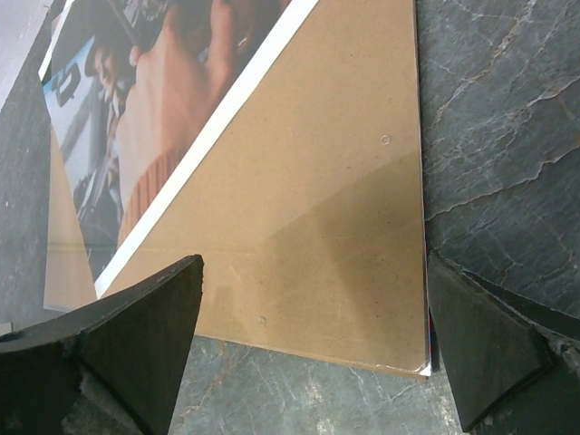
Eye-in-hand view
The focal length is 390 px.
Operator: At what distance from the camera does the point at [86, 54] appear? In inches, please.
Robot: Approx. 15.1 in.
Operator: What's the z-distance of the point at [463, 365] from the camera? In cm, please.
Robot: Approx. 10.7 cm.
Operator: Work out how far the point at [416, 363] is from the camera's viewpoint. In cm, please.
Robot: Approx. 15.0 cm.
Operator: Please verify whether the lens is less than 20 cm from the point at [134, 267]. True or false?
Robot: False.
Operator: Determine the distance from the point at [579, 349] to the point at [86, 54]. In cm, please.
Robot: Approx. 44.0 cm.
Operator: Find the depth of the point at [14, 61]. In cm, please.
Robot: Approx. 54.5 cm.
